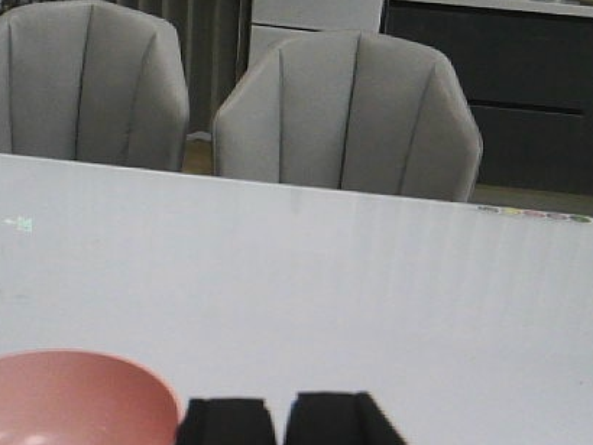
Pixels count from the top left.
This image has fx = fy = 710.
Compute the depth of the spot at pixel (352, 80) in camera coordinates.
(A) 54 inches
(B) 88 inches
(A) 54 inches
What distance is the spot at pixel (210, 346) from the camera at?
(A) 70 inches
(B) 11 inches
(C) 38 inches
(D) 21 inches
(D) 21 inches
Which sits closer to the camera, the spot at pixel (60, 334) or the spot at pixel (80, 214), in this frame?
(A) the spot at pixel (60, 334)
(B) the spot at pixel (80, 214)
(A) the spot at pixel (60, 334)
